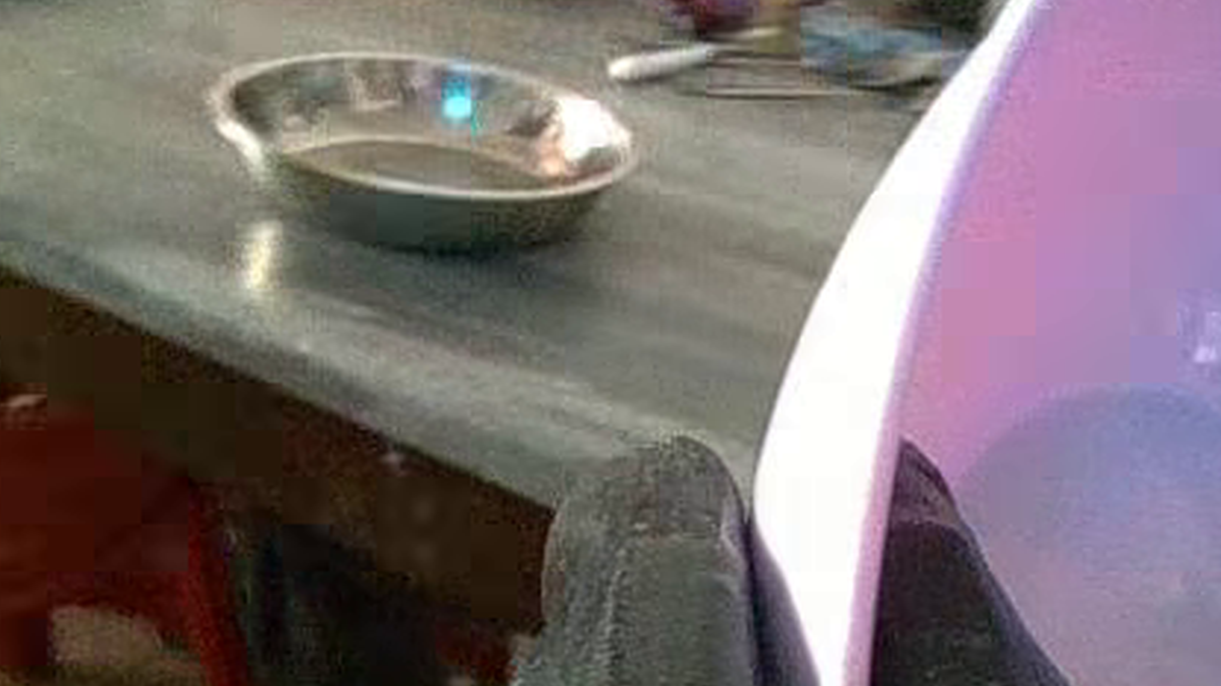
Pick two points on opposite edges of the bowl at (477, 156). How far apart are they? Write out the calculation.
Physical size: about 12.8 cm
Endpoints: (231, 141), (633, 166)
Size in pixels = sqrt((633 - 231)^2 + (166 - 141)^2) = 403 px
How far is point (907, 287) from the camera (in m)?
0.064
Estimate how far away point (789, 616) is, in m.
0.071
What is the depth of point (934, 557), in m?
0.070
